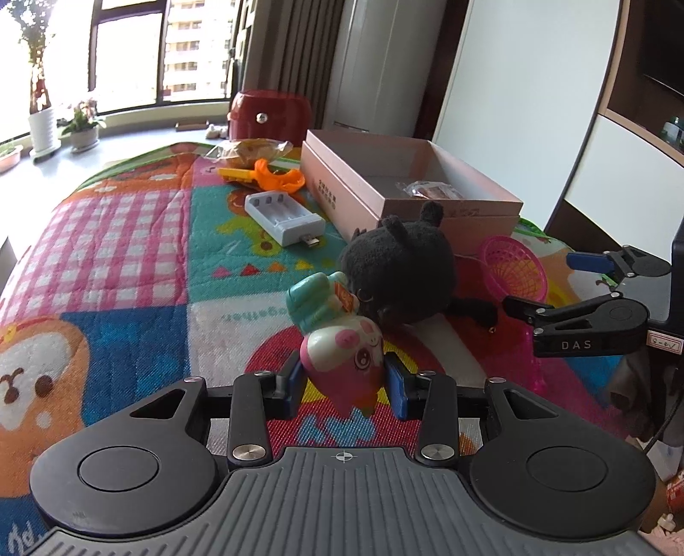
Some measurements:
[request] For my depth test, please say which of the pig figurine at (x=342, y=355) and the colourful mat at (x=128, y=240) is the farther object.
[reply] colourful mat
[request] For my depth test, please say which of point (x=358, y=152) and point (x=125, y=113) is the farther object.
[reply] point (x=125, y=113)
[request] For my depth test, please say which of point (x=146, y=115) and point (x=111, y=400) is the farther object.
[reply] point (x=146, y=115)
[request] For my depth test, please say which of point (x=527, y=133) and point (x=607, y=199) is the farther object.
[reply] point (x=527, y=133)
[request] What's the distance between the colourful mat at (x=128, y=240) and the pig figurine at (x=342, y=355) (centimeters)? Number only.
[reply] 24.8
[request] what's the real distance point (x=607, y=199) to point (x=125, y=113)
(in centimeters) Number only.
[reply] 316.1
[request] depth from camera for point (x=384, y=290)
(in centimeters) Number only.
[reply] 19.6
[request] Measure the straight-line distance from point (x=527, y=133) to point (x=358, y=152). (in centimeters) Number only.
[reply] 42.9
